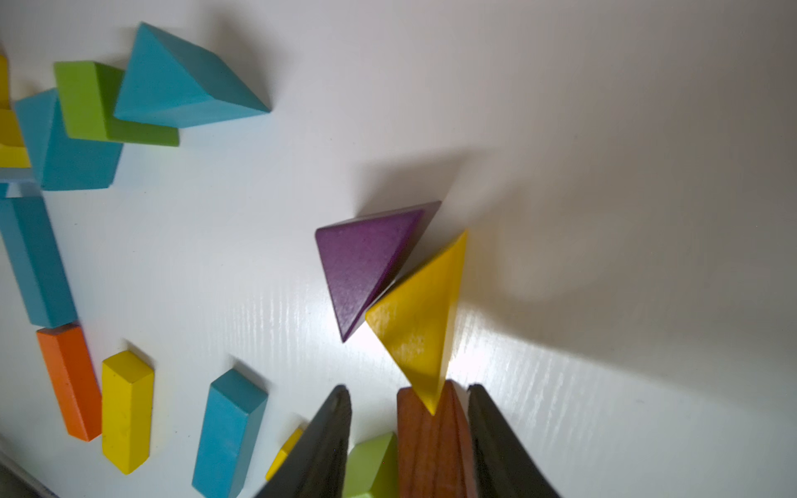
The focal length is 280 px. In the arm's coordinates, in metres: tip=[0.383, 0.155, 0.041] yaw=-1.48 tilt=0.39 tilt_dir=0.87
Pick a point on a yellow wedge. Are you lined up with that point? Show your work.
Yellow wedge: pixel (420, 319)
Spot straight below the gripper: (409, 392)
Error right in the picture ~ 0.003 m
Error up in the picture ~ 0.027 m
Picture right, in the arm's axes = (cos(yaw), sin(yaw)) = (cos(-1.48), sin(-1.48)) = (0.091, -0.996)
Picture up, in the arm's axes = (-sin(yaw), cos(yaw)) = (0.996, 0.091)
Move = error right * picture right + error up * picture up = 0.003 * (0.091, -0.996) + 0.027 * (0.996, 0.091) = (0.027, -0.001) m
New position = tip + move = (0.383, 0.155) + (0.027, -0.001) = (0.410, 0.154) m
Distance to move = sqrt(0.027**2 + (-0.001)**2) = 0.027 m
Lined up (within 0.02 m)? 0.027 >= 0.02, so no
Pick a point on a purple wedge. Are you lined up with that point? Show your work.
Purple wedge: pixel (365, 262)
Spot straight below the gripper: (409, 392)
Error right in the picture ~ -0.016 m
Error up in the picture ~ 0.045 m
Picture right, in the arm's axes = (cos(yaw), sin(yaw)) = (cos(-1.48), sin(-1.48)) = (0.091, -0.996)
Picture up, in the arm's axes = (-sin(yaw), cos(yaw)) = (0.996, 0.091)
Move = error right * picture right + error up * picture up = -0.016 * (0.091, -0.996) + 0.045 * (0.996, 0.091) = (0.043, 0.020) m
New position = tip + move = (0.383, 0.155) + (0.043, 0.020) = (0.426, 0.175) m
Distance to move = sqrt(0.043**2 + 0.020**2) = 0.047 m
Lined up (within 0.02 m)? 0.047 >= 0.02, so no
